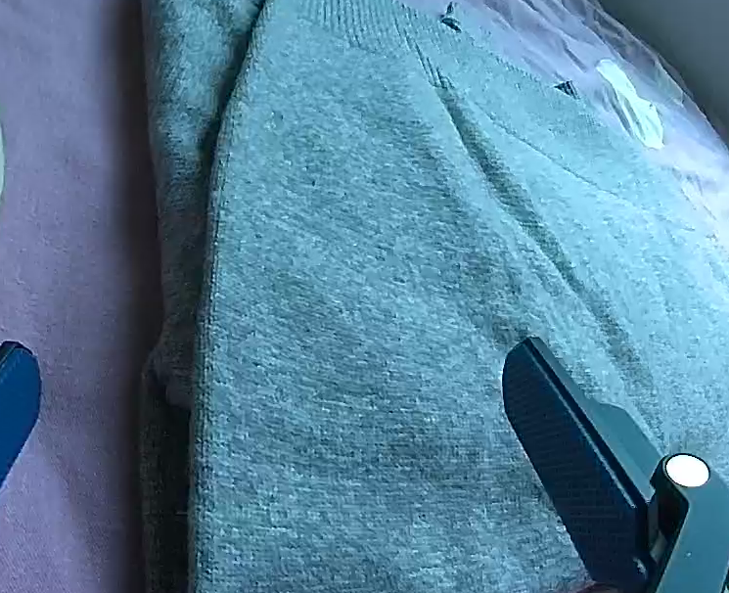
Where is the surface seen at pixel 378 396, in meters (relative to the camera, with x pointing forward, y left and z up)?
(0.141, -0.004, -0.024)

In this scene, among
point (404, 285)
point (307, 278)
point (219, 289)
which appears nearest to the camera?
point (219, 289)

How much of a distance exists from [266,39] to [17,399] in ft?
0.456

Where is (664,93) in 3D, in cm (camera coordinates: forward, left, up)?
(66.9, -39.2, 23.5)

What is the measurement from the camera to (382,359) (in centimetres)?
14.8

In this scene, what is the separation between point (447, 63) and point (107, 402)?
0.224m

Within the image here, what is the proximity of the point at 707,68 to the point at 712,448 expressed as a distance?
0.846 m

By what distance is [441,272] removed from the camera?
18.1 centimetres

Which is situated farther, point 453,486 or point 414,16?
point 414,16

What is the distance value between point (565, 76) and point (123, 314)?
1.265 ft

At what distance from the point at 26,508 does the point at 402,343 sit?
9.8 centimetres

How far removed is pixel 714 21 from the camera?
0.773m

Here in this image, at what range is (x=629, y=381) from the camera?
0.232 metres

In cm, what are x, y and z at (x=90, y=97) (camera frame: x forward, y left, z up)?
(13.6, 6.9, 4.9)

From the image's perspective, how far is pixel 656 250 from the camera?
1.077 ft

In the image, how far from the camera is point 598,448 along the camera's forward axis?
0.088 m

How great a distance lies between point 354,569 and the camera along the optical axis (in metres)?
0.114

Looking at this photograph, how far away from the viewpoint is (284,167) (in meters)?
0.158

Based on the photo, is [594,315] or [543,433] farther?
[594,315]

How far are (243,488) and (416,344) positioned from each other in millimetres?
66

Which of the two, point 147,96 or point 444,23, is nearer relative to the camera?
point 147,96

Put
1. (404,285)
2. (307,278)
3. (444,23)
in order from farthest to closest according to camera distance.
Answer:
(444,23)
(404,285)
(307,278)

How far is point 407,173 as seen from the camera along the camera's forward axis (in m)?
0.193
